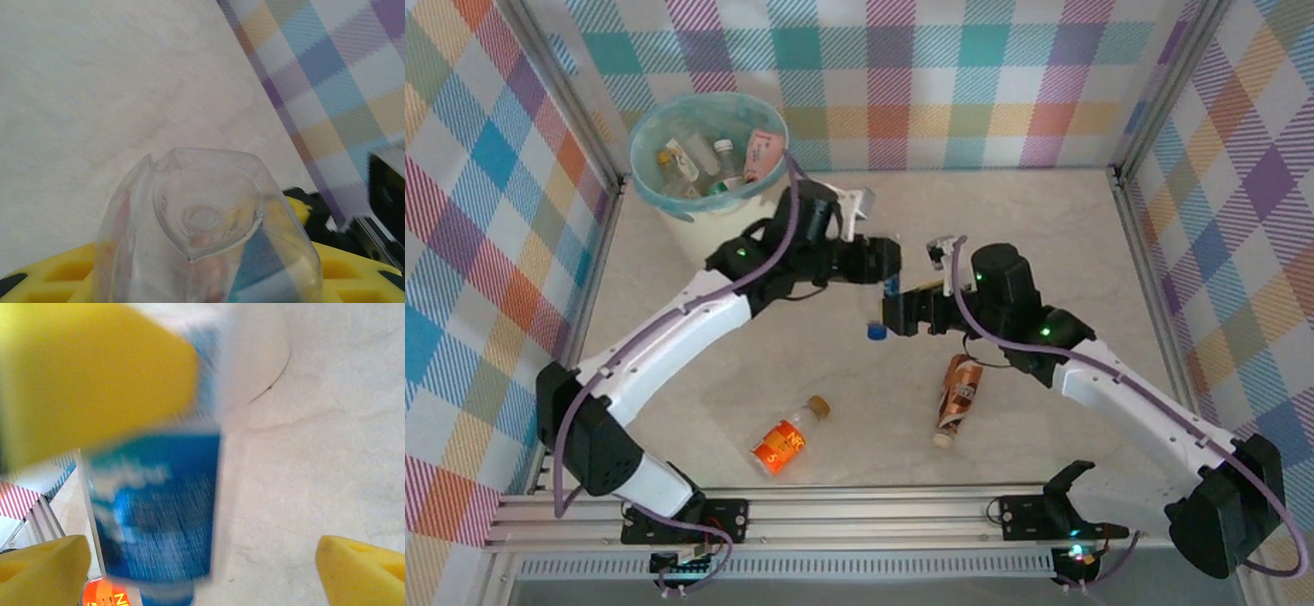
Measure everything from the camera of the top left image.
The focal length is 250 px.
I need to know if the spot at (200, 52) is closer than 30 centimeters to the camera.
no

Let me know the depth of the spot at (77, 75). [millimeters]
374 millimeters

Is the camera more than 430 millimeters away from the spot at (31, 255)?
no

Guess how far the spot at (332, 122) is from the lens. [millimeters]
615 millimeters

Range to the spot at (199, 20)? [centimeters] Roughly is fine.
58 centimeters

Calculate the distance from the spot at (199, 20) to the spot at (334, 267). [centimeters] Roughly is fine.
62 centimeters

